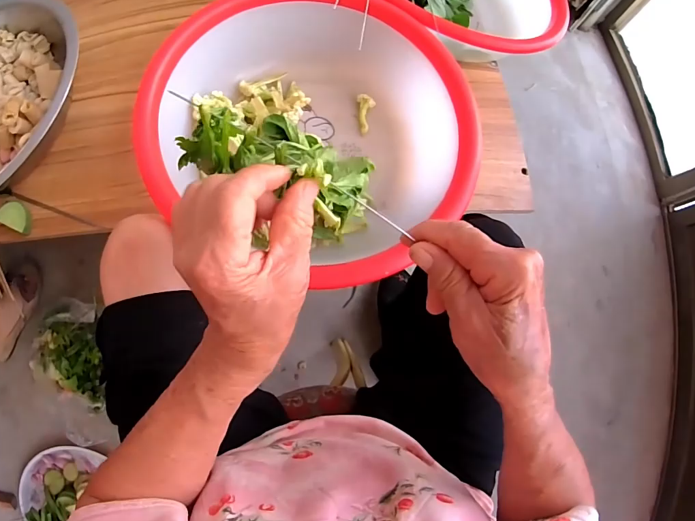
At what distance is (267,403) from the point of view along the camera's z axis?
1.590ft

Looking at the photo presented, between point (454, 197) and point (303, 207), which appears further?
point (454, 197)

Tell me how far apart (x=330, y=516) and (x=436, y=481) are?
0.310ft

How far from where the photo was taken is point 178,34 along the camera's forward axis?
15.78 inches

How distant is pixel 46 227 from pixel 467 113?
55.9 cm

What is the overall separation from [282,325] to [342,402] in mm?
299

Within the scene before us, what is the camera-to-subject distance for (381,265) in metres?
0.399

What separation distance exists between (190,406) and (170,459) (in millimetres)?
44

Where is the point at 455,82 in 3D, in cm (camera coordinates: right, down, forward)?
(13.4, -20.1, 44.3)

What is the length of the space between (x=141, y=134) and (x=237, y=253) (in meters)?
0.273

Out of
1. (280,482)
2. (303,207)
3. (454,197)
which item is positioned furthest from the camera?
(454,197)

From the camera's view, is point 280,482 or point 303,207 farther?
point 280,482

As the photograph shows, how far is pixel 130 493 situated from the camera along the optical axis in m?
0.234

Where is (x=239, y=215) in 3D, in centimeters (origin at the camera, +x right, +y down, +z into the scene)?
(-5.3, -2.2, 20.2)

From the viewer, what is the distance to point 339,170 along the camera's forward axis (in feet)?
1.020

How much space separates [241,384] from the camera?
0.250 m

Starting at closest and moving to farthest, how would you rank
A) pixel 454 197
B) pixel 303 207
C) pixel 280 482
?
pixel 303 207 → pixel 280 482 → pixel 454 197

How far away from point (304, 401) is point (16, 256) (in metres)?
0.692

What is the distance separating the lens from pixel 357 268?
0.393 meters

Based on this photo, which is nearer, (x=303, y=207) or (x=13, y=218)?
(x=303, y=207)

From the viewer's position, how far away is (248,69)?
0.500 metres

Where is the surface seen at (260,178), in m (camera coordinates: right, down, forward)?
(-0.044, -0.043, 0.211)

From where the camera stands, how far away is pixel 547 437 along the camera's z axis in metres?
0.246
